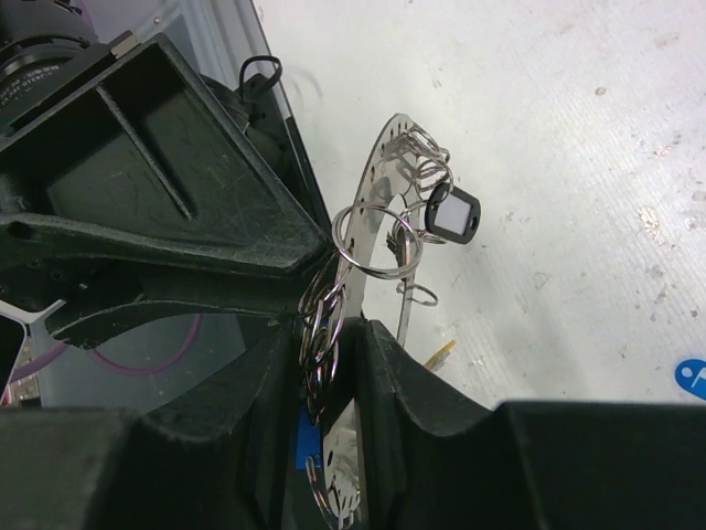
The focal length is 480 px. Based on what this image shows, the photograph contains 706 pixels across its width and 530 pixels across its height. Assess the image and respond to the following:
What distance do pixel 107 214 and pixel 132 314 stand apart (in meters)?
0.051

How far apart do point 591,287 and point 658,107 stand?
0.131 meters

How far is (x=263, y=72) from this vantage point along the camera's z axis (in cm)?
50.2

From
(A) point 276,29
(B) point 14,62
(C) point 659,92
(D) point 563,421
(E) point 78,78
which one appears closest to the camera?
(D) point 563,421

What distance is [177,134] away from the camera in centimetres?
13.5

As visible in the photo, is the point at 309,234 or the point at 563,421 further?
the point at 309,234

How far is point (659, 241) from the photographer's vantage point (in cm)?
32.6

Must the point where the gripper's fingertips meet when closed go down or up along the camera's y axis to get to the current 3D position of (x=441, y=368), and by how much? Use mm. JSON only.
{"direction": "down", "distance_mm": 65}

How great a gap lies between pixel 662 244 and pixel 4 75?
14.64 inches

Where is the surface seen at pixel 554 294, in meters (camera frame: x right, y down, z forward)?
(0.147, 0.021, 0.354)

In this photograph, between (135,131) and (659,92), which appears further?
(659,92)

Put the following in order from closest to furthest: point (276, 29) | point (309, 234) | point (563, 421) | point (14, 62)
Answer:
point (563, 421)
point (309, 234)
point (14, 62)
point (276, 29)

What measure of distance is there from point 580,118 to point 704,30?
89mm

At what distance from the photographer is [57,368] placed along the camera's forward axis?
0.629m

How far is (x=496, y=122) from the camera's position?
0.383 m

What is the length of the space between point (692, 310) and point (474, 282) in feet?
0.465

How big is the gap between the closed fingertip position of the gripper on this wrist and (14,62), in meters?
0.145

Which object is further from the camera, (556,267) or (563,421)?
(556,267)

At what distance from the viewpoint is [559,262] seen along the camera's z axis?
1.159ft

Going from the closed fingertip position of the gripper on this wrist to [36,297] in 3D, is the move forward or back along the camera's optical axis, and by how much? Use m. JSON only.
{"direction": "forward", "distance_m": 0.019}

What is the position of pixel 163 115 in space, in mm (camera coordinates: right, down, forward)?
(-55, -44, 138)

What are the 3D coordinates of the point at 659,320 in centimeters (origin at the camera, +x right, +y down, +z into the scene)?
(20.3, 3.7, 32.2)

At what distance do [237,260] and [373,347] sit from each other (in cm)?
3.9

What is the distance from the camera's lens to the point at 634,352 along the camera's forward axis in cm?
32.7

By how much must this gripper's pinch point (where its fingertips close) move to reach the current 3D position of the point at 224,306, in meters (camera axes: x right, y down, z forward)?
(-0.033, -0.005, 0.003)

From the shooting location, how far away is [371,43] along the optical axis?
0.444 m

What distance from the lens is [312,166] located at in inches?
18.23
